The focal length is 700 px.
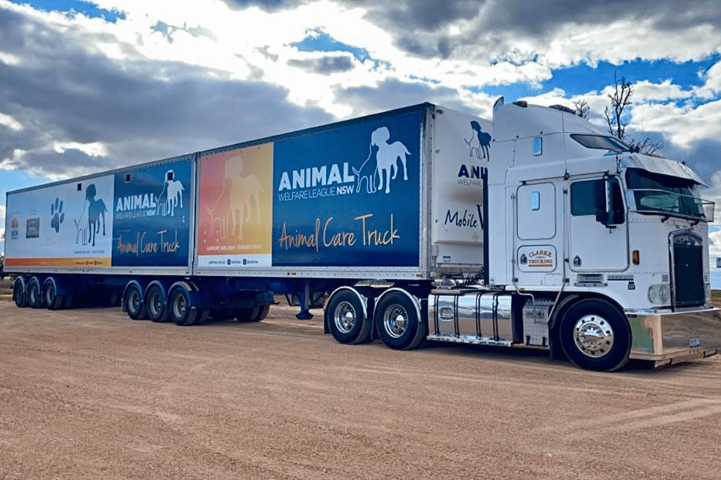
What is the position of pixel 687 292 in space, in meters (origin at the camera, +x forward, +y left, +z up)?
(10.16, -4.76, -0.77)

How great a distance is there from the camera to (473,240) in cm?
1262

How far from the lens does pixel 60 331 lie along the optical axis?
1623 centimetres

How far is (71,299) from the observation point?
24.0m

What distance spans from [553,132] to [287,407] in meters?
6.22

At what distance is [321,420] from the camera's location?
6.88 m

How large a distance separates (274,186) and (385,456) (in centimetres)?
1012

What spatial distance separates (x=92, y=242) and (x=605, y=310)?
54.0ft

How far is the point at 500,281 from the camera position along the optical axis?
11.4 meters

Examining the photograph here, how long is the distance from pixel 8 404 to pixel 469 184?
820 centimetres

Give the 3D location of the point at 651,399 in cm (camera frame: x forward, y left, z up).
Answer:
(805, -335, -184)

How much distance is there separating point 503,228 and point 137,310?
1184cm

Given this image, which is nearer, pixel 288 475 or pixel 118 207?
pixel 288 475

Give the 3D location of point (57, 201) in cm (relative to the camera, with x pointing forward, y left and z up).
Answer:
(2353, 1020, 131)

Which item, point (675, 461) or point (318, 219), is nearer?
point (675, 461)

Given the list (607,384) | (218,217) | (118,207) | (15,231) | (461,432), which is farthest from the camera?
(15,231)

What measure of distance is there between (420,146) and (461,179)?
1.02m

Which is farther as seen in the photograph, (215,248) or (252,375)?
(215,248)

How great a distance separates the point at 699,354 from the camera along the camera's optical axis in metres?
10.3

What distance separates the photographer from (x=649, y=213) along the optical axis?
9.75m

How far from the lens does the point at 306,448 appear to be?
19.1 feet

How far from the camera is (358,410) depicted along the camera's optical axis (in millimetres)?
7324

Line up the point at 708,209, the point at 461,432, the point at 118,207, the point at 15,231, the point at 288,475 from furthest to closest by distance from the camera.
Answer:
the point at 15,231 → the point at 118,207 → the point at 708,209 → the point at 461,432 → the point at 288,475
